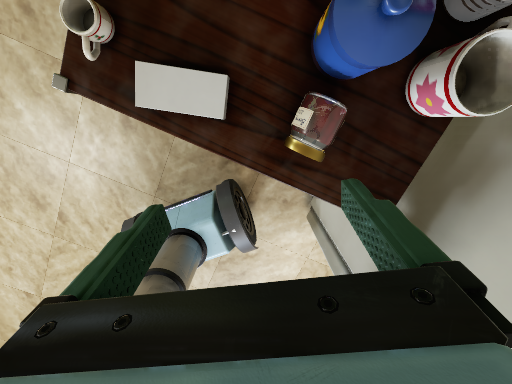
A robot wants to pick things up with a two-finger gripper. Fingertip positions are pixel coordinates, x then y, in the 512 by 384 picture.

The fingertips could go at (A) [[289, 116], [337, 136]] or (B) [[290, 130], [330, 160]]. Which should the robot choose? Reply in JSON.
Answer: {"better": "A", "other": "slips"}

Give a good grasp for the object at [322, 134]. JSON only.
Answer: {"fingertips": [[294, 106], [342, 131]]}

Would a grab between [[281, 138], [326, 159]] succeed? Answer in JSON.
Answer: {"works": true}

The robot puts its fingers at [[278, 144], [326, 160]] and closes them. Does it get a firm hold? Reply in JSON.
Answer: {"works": true}

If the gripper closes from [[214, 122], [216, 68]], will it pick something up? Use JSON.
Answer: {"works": false, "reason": "off_balance"}

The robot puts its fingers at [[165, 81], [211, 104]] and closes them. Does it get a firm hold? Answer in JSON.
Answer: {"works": false, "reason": "too_narrow"}

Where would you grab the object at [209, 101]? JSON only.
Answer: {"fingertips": [[183, 118], [186, 63]]}

